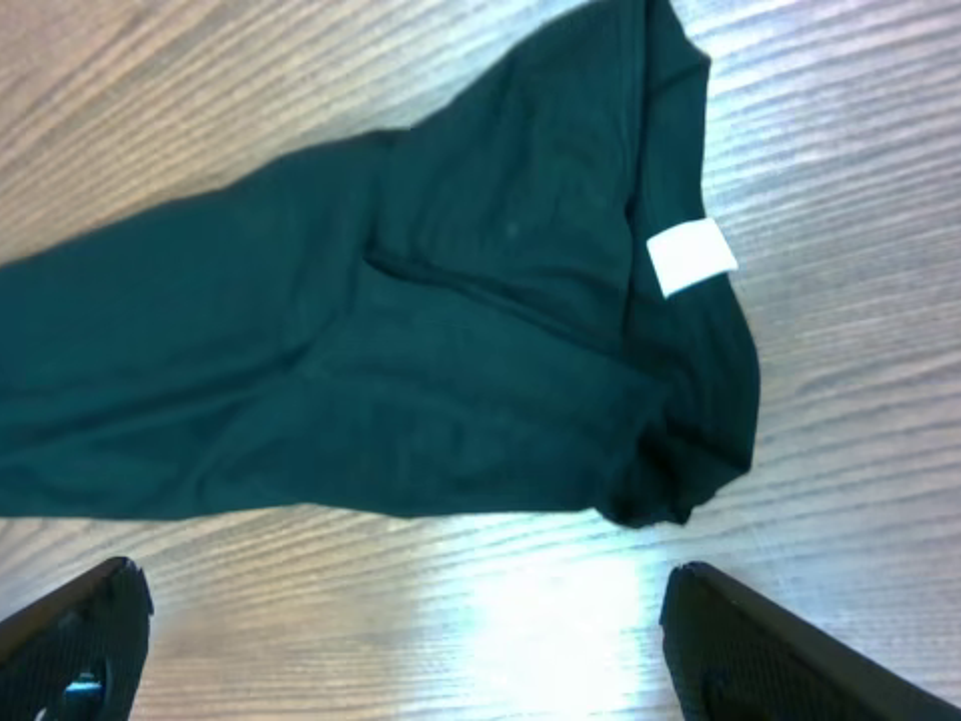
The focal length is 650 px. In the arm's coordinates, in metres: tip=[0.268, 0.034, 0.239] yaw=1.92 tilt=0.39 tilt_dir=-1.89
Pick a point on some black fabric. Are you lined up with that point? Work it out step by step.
Black fabric: at (373, 333)
Spot straight below the gripper: (554, 345)
Error right in the picture ≈ -0.091 m
Error up in the picture ≈ 0.001 m
Picture right, in the arm's axes = (cos(yaw), sin(yaw)) = (cos(1.92), sin(1.92)) = (-0.342, 0.940)
Picture up, in the arm's axes = (-sin(yaw), cos(yaw)) = (-0.940, -0.342)
Move = error right * picture right + error up * picture up = -0.091 * (-0.342, 0.940) + 0.001 * (-0.940, -0.342) = (0.030, -0.086) m
New position = tip + move = (0.268, 0.034) + (0.030, -0.086) = (0.298, -0.052) m
Distance to move = sqrt(0.030^2 + (-0.086)^2) = 0.091 m
Lined up (within 0.02 m)? 0.091 >= 0.02, so no
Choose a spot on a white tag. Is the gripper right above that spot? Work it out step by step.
White tag: at (687, 249)
Spot straight below the gripper: (554, 345)
Error right in the picture ≈ 0.056 m
Error up in the picture ≈ 0.046 m
Picture right, in the arm's axes = (cos(yaw), sin(yaw)) = (cos(1.92), sin(1.92)) = (-0.342, 0.940)
Picture up, in the arm's axes = (-sin(yaw), cos(yaw)) = (-0.940, -0.342)
Move = error right * picture right + error up * picture up = 0.056 * (-0.342, 0.940) + 0.046 * (-0.940, -0.342) = (-0.062, 0.037) m
New position = tip + move = (0.268, 0.034) + (-0.062, 0.037) = (0.206, 0.071) m
Distance to move = sqrt((-0.062)^2 + 0.037^2) = 0.072 m
Lined up (within 0.02 m)? 0.072 >= 0.02, so no
